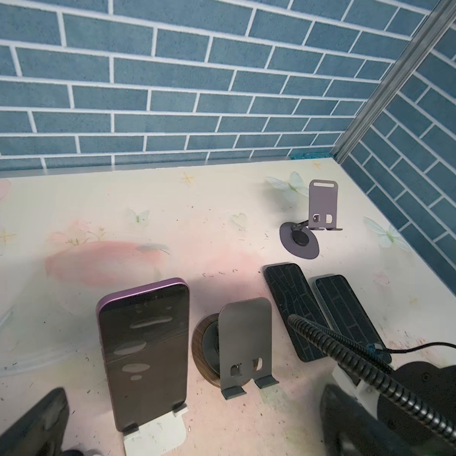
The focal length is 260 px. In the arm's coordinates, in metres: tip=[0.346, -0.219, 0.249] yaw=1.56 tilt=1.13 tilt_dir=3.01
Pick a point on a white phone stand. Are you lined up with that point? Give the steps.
White phone stand: pixel (157, 434)
Spot straight below the gripper: (144, 427)
Offset right in the image ≈ 0.018 m
Offset up in the image ≈ -0.004 m
Image right, in the arm's axes = (cos(yaw), sin(yaw)) = (cos(1.56), sin(1.56)) = (0.011, 1.000)
Image up, in the arm's axes = (-sin(yaw), cos(yaw)) = (-1.000, 0.011)
Move = offset right * image right + offset up * image up = 0.018 * (0.011, 1.000) + (-0.004) * (-1.000, 0.011) = (0.004, 0.018) m
Goal = tip + move = (0.346, -0.219) + (0.004, 0.018) = (0.350, -0.201) m
Distance to move = sqrt(0.004^2 + 0.018^2) = 0.018 m
Lined up (within 0.02 m)? 0.018 < 0.02, so yes
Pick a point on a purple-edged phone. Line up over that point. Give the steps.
Purple-edged phone: pixel (145, 347)
Spot straight below the gripper: (144, 427)
Offset right in the image ≈ -0.011 m
Offset up in the image ≈ 0.045 m
Image right, in the arm's axes = (cos(yaw), sin(yaw)) = (cos(1.56), sin(1.56)) = (0.011, 1.000)
Image up, in the arm's axes = (-sin(yaw), cos(yaw)) = (-1.000, 0.011)
Move = offset right * image right + offset up * image up = -0.011 * (0.011, 1.000) + 0.045 * (-1.000, 0.011) = (-0.045, -0.011) m
Goal = tip + move = (0.346, -0.219) + (-0.045, -0.011) = (0.301, -0.230) m
Distance to move = sqrt((-0.045)^2 + (-0.011)^2) = 0.046 m
Lined up before the move (within 0.02 m)? 0.046 >= 0.02, so no
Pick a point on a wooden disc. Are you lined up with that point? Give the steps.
Wooden disc: pixel (201, 356)
Spot straight below the gripper: (144, 427)
Offset right in the image ≈ 0.068 m
Offset up in the image ≈ 0.074 m
Image right, in the arm's axes = (cos(yaw), sin(yaw)) = (cos(1.56), sin(1.56)) = (0.011, 1.000)
Image up, in the arm's axes = (-sin(yaw), cos(yaw)) = (-1.000, 0.011)
Move = offset right * image right + offset up * image up = 0.068 * (0.011, 1.000) + 0.074 * (-1.000, 0.011) = (-0.073, 0.069) m
Goal = tip + move = (0.346, -0.219) + (-0.073, 0.069) = (0.273, -0.150) m
Distance to move = sqrt((-0.073)^2 + 0.069^2) = 0.100 m
Lined up (within 0.02 m)? 0.100 >= 0.02, so no
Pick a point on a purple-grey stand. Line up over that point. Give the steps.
Purple-grey stand: pixel (323, 205)
Spot straight below the gripper: (144, 427)
Offset right in the image ≈ 0.267 m
Offset up in the image ≈ 0.297 m
Image right, in the arm's axes = (cos(yaw), sin(yaw)) = (cos(1.56), sin(1.56)) = (0.011, 1.000)
Image up, in the arm's axes = (-sin(yaw), cos(yaw)) = (-1.000, 0.011)
Move = offset right * image right + offset up * image up = 0.267 * (0.011, 1.000) + 0.297 * (-1.000, 0.011) = (-0.294, 0.270) m
Goal = tip + move = (0.346, -0.219) + (-0.294, 0.270) = (0.052, 0.051) m
Distance to move = sqrt((-0.294)^2 + 0.270^2) = 0.399 m
Lined up before the move (within 0.02 m)? 0.399 >= 0.02, so no
